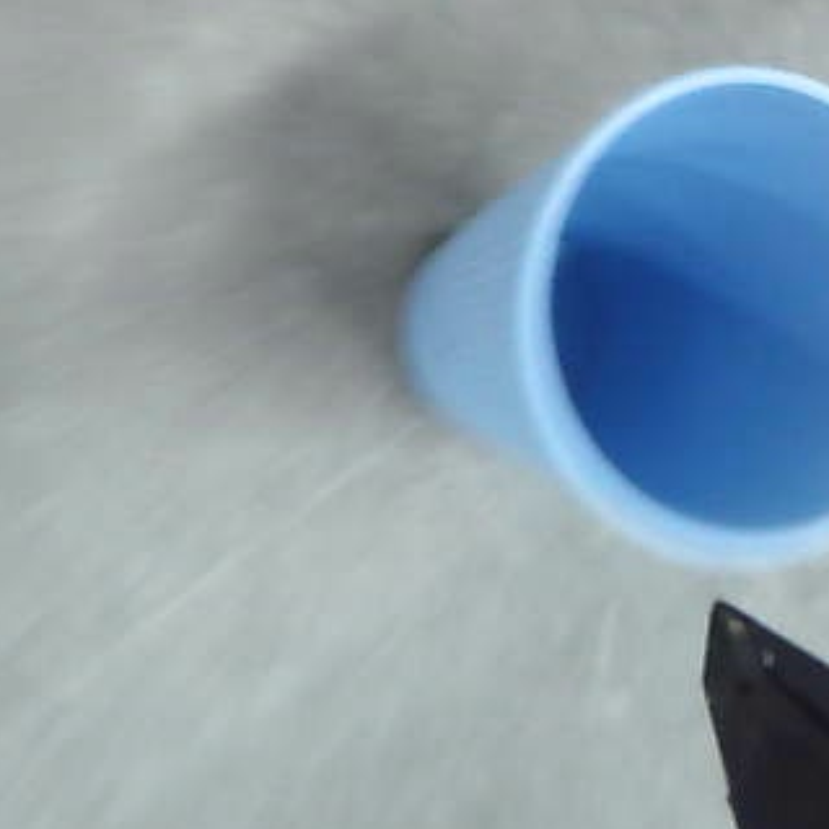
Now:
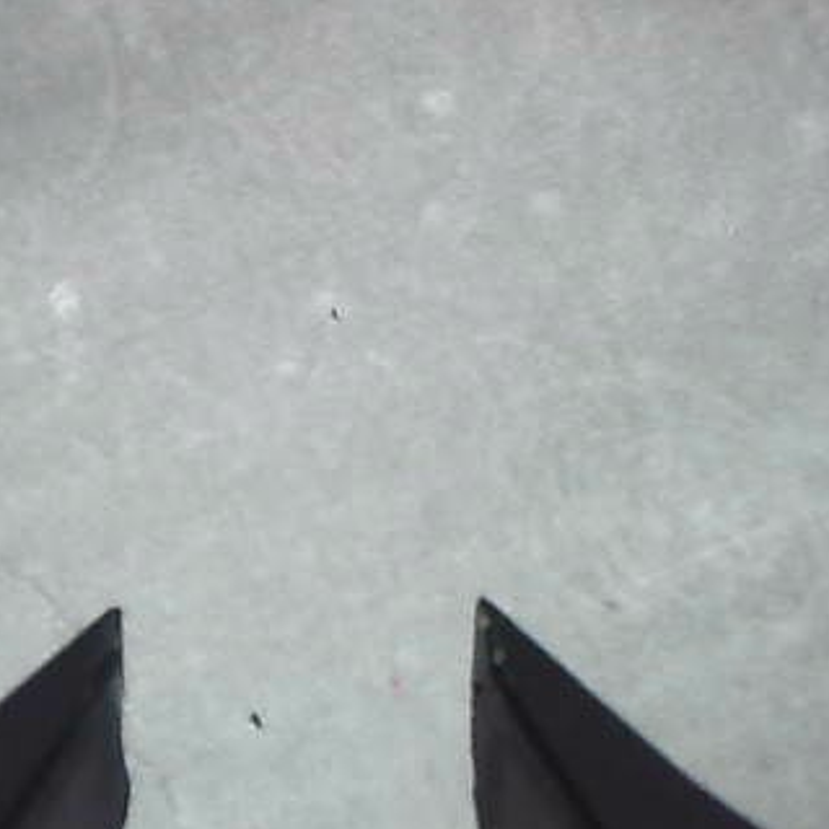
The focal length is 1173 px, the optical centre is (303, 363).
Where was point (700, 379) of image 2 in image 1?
[100, 413]
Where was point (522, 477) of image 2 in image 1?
out of view
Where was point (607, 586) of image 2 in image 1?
[45, 700]
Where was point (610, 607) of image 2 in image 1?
[55, 725]
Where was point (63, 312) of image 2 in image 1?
out of view
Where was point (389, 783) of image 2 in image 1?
out of view
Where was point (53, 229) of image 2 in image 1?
out of view
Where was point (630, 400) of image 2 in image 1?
[17, 460]
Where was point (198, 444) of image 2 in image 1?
out of view
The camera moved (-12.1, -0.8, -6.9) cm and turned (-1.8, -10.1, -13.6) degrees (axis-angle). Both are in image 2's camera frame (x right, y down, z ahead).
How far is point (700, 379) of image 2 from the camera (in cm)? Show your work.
Same point in image 1: (100, 413)
Lens distortion: small
Corrected for the turn = (100, 413) rotated by (1.8, 10.1, 13.6) degrees = (305, 352)
Shift in x = 305 - 700 = -395 px
Pixels from centre = 305 - 303 = 2 px
Depth = (focal length * move right - pixels from centre * move ahead) / shift = (1173 * (-12.1) - 2 * (-6.9)) / (-395) = (-14193.3 - (-13.8)) / (-395) = -14179.5 / (-395) = 35.9 cm
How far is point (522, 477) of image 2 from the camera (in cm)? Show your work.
Same point in image 1: out of view, so can't triangulate
Depth by eye ≈ 35.9 cm
